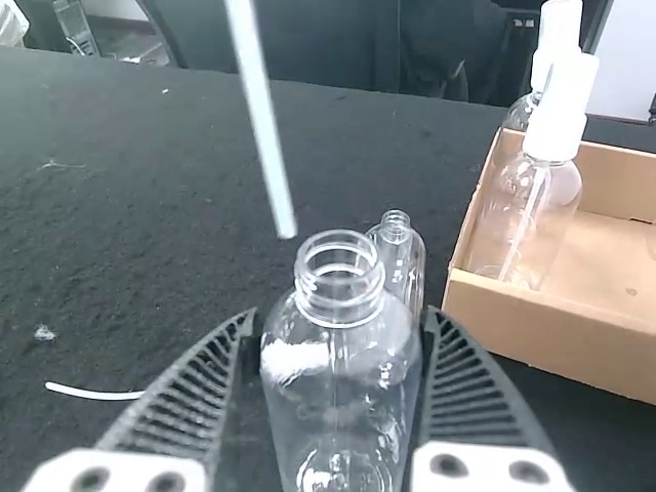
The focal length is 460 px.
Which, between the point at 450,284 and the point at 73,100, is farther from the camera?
the point at 73,100

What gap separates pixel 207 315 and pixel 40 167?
10.41 inches

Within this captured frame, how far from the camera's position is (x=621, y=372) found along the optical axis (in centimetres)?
22.9

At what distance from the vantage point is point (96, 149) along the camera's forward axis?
0.45 meters

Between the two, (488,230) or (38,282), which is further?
(38,282)

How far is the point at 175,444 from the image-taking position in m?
0.09

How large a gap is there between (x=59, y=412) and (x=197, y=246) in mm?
128

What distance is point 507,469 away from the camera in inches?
2.99

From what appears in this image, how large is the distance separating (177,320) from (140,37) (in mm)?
2724

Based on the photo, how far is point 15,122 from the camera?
0.50 meters

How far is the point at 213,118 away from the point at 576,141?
350 millimetres

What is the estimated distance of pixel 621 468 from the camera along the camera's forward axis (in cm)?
21.2

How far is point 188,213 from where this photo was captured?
352 mm

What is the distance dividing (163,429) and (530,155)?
0.646 ft

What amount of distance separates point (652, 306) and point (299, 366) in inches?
10.30

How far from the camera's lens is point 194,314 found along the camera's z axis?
28.5 centimetres

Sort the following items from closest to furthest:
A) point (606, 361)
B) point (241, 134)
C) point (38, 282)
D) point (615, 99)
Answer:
point (606, 361) < point (38, 282) < point (241, 134) < point (615, 99)

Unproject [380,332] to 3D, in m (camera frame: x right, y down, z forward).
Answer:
(0.014, 0.022, 0.111)

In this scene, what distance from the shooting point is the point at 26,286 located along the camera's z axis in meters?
0.31

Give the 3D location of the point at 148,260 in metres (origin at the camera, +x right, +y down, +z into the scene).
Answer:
(-0.120, 0.014, 0.318)

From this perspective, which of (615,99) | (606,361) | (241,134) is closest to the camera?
(606,361)

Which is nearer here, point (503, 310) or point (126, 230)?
point (503, 310)

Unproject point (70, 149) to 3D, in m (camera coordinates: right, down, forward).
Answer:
(-0.244, -0.089, 0.451)
